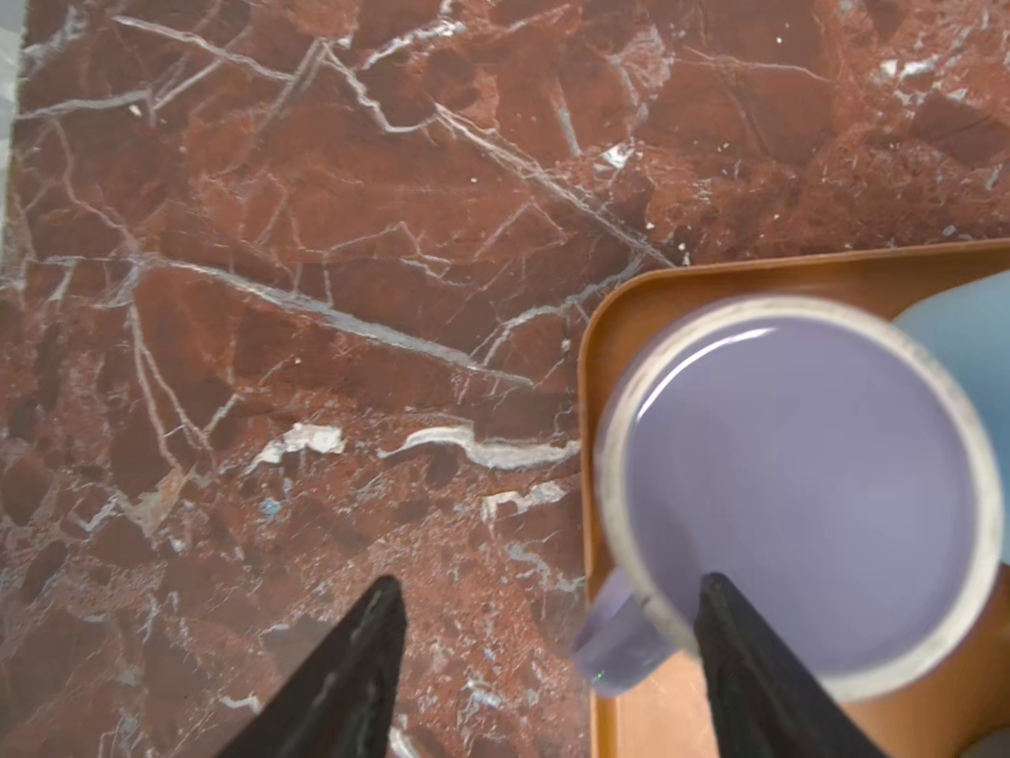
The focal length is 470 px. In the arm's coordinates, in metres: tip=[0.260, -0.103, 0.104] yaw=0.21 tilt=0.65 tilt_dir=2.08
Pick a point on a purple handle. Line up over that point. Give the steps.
Purple handle: pixel (619, 650)
Spot straight below the gripper: (596, 514)
Error right in the picture ≈ 0.012 m
Error up in the picture ≈ -0.020 m
Picture right, in the arm's axes = (cos(yaw), sin(yaw)) = (cos(0.21), sin(0.21)) = (0.978, 0.208)
Picture up, in the arm's axes = (-sin(yaw), cos(yaw)) = (-0.208, 0.978)
Move = error right × picture right + error up × picture up = 0.012 × (0.978, 0.208) + (-0.020) × (-0.208, 0.978) = (0.016, -0.017) m
New position = tip + move = (0.260, -0.103) + (0.016, -0.017) = (0.276, -0.120) m
Length of the move = √(0.016² + (-0.017)²) = 0.023 m
Lined up before the move (within 0.02 m)? 0.023 ≥ 0.02, so no
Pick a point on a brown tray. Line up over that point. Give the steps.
Brown tray: pixel (981, 695)
Spot straight below the gripper: (596, 514)
Error right in the picture ≈ 0.124 m
Error up in the picture ≈ -0.049 m
Picture right, in the arm's axes = (cos(yaw), sin(yaw)) = (cos(0.21), sin(0.21)) = (0.978, 0.208)
Picture up, in the arm's axes = (-sin(yaw), cos(yaw)) = (-0.208, 0.978)
Move = error right × picture right + error up × picture up = 0.124 × (0.978, 0.208) + (-0.049) × (-0.208, 0.978) = (0.131, -0.022) m
New position = tip + move = (0.260, -0.103) + (0.131, -0.022) = (0.391, -0.125) m
Length of the move = √(0.131² + (-0.022)²) = 0.133 m
Lined up before the move (within 0.02 m)? 0.133 ≥ 0.02, so no
